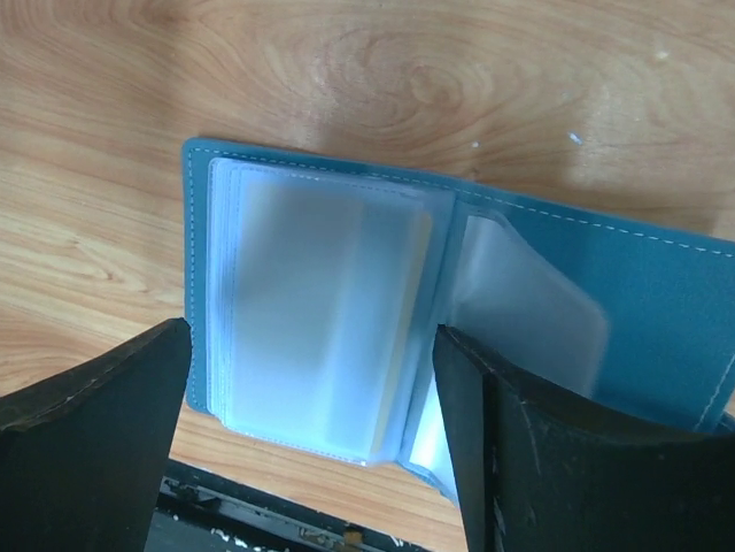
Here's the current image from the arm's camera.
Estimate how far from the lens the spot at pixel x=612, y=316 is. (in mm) 130
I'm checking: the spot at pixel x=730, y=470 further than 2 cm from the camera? yep
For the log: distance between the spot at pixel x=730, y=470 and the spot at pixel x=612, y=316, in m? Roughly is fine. 0.09
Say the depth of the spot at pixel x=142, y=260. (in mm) 171
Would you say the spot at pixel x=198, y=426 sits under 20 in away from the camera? yep
